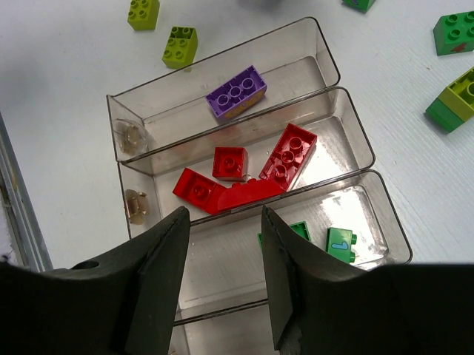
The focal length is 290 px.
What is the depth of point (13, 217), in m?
0.391
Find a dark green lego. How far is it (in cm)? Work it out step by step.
Pixel: (341, 239)
Opposite edges: (327, 243), (350, 246)
Span in the image = sqrt((350 - 327)**2 + (246 - 243)**2) = 23 px
True span ~ 2.0 cm
Depth = focal length * true span / span in the image = 290 * 2.0 / 23 = 25.2 cm
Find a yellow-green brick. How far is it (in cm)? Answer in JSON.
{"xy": [456, 96], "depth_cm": 23.8}
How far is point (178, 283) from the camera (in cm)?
12.3
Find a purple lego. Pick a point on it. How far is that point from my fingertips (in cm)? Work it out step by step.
Where the fingertips would meet: at (224, 214), depth ~ 14.9 cm
Purple lego: at (244, 90), depth ~ 32.1 cm
Forward = object depth - fingertip depth = 32.1 - 14.9 = 17.2 cm
Right of the fingertips ~ 1.5 cm
Down from the fingertips ~ -11.8 cm
Straight-line distance = sqrt(forward**2 + right**2 + down**2) = sqrt(17.2**2 + 1.5**2 + (-11.8)**2) = 20.9 cm
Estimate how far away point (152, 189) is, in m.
0.335
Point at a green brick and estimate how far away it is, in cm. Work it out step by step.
Pixel: (181, 46)
Opposite edges: (167, 43), (195, 52)
Span in the image = sqrt((195 - 167)**2 + (52 - 43)**2) = 29 px
True span ~ 3.4 cm
Depth = focal length * true span / span in the image = 290 * 3.4 / 29 = 34.0 cm
